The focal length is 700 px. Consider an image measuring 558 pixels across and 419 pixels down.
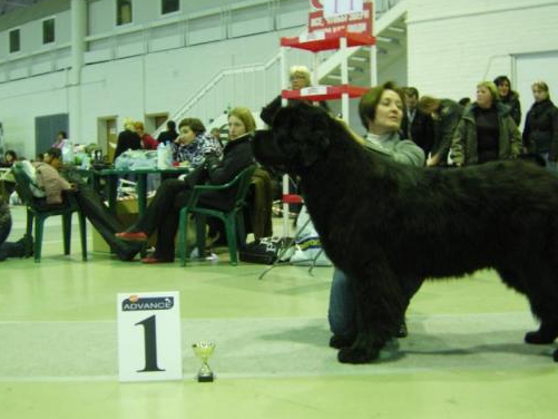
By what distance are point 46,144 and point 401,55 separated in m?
14.1

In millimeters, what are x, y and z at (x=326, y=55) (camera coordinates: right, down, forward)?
(923, -2981, 13502)

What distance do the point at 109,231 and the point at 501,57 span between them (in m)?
6.66

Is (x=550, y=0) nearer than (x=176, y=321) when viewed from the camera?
No

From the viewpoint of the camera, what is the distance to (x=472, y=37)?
1061cm

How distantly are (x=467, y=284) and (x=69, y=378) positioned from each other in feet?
10.4

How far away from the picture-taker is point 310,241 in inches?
234

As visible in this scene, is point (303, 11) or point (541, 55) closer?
point (541, 55)

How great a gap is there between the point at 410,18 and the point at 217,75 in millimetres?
6067

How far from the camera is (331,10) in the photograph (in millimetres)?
6398

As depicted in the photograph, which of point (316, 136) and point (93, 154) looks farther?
point (93, 154)

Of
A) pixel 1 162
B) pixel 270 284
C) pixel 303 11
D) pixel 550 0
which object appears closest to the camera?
pixel 270 284

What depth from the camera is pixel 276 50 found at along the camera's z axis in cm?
1567

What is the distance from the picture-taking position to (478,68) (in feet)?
34.9

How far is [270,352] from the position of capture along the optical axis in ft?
10.6

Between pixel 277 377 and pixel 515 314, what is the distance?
5.82 ft

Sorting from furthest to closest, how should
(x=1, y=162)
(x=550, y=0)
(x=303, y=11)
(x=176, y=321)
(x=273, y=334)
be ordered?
(x=1, y=162) → (x=303, y=11) → (x=550, y=0) → (x=273, y=334) → (x=176, y=321)

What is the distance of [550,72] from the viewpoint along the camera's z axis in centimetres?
1009

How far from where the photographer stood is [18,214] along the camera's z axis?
12.9 meters

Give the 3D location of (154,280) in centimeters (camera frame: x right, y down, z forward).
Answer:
(-98, 55, 540)

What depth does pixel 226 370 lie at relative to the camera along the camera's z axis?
9.73 ft

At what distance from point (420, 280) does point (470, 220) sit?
0.49 metres

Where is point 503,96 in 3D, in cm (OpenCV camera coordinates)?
(255, -128, 801)
